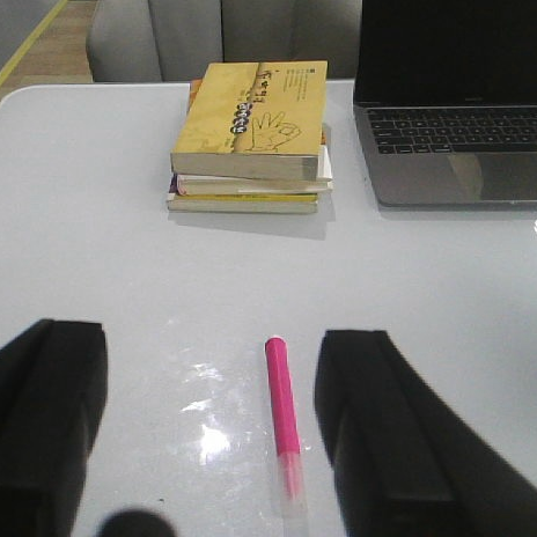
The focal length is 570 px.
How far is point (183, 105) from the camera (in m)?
0.77
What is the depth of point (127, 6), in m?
0.97
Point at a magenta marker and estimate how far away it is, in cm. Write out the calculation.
Location: (280, 389)
Edge pixels: (274, 337), (296, 513)
Size in pixels = √((296 - 274)² + (513 - 337)²) = 177 px
Actual size ≈ 12.3 cm
Distance from the camera = focal length × actual size / size in pixels = 570 × 12.3 / 177 = 39.6 cm
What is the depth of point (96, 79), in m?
0.97
